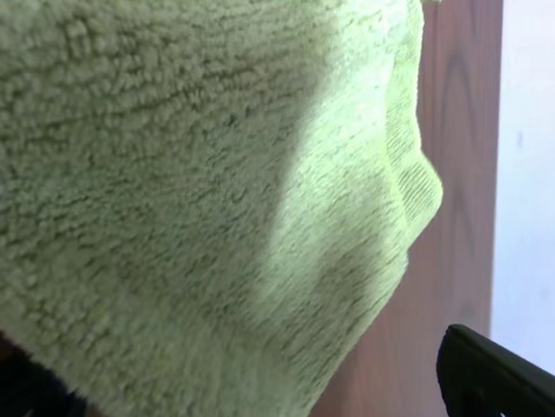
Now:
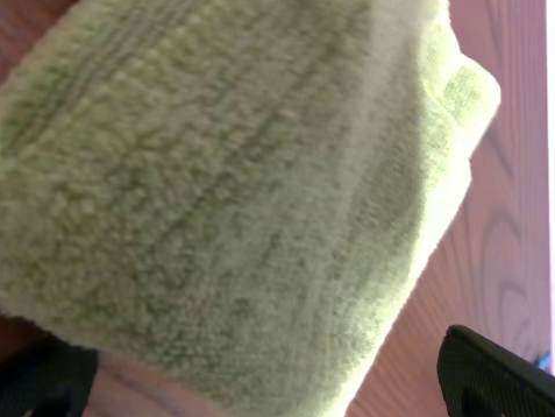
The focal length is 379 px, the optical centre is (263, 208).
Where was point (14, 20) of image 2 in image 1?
out of view
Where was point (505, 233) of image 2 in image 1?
[469, 94]
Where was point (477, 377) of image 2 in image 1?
on the gripper
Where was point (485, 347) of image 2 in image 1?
on the gripper
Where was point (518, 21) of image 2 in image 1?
out of view
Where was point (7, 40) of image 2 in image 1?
out of view
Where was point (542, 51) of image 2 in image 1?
out of view
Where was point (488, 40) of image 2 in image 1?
out of view
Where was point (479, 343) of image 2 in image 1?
on the gripper
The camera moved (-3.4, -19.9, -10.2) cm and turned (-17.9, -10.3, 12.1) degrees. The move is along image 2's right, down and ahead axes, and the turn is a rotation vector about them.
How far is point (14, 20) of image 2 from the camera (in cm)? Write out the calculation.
Same point in image 1: out of view, so can't triangulate
Depth ≈ 6.9 cm
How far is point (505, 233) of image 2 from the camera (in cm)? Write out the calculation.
Same point in image 1: (469, 94)
Lens distortion: small
Corrected for the turn = (469, 94) rotated by (17.9, 10.3, -12.1) degrees = (569, -151)
Disparity in y = -151 − 233 = -384 px
Pixels from centre = -151 − 208 = -359 px
Depth = (focal length × move down − pixels from centre × move ahead) ÷ disparity = (379 × (-19.9) − (-359) × (-10.2)) ÷ (-384) = (-7542.1 − 3661.8) ÷ (-384) = -11203.9 ÷ (-384) = 29.2 cm
